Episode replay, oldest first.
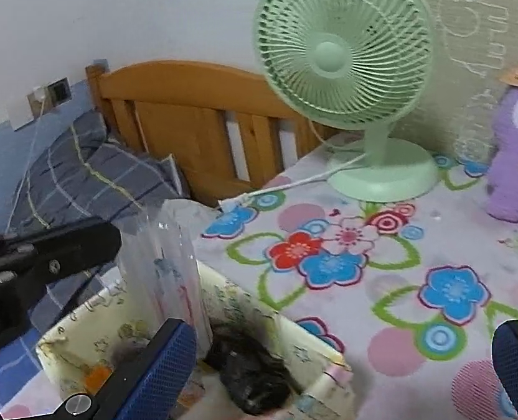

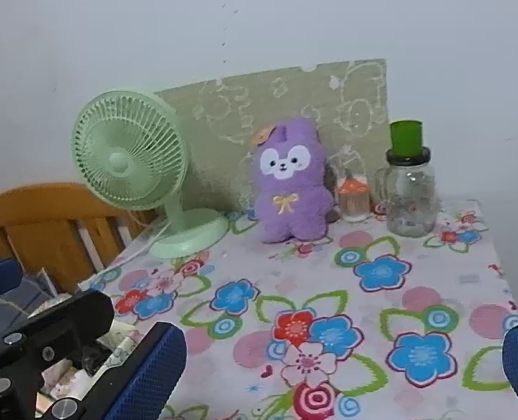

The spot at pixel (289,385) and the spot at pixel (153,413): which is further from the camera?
spot at pixel (289,385)
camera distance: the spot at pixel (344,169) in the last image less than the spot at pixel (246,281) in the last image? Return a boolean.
False
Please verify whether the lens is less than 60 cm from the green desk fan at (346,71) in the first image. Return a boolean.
True
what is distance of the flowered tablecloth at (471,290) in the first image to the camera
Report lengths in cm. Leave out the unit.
35.0
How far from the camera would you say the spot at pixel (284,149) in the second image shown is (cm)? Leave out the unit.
68.4
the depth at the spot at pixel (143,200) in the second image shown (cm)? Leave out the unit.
64.8
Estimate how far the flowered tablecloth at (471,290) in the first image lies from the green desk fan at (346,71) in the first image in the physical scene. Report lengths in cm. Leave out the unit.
26.9
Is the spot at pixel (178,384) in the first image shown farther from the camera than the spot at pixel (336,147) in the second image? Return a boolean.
False
